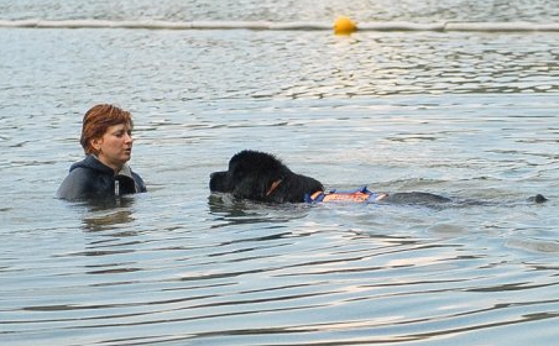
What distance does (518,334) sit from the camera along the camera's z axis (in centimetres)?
1328

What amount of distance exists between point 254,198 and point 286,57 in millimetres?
20358

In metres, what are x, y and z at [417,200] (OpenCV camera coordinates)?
(0.87, 0.17, 18.85)

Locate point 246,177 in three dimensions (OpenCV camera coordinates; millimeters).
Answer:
(-217, 29, 19859)

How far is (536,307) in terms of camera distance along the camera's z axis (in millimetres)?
14167

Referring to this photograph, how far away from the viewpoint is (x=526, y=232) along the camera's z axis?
17.3m

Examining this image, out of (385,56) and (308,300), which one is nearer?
(308,300)

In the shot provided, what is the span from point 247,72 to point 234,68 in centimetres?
102

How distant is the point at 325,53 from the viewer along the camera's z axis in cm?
4060

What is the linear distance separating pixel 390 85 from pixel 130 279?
16.6 metres

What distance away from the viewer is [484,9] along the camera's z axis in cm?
5045

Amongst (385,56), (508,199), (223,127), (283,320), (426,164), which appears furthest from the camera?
(385,56)

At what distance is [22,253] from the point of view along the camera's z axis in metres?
18.0

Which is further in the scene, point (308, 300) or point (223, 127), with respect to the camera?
point (223, 127)

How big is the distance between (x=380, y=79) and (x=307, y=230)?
15599 mm

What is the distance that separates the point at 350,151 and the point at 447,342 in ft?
38.6

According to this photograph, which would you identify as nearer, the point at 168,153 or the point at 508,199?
the point at 508,199

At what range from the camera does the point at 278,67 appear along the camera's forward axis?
3778cm

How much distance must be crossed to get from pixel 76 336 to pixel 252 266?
294 cm

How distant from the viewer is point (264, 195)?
1987 cm

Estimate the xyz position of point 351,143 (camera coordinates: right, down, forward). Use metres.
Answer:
(0.62, -0.25, 25.58)

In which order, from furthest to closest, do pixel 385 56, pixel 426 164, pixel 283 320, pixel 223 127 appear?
pixel 385 56 → pixel 223 127 → pixel 426 164 → pixel 283 320

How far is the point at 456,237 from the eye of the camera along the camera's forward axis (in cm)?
1739
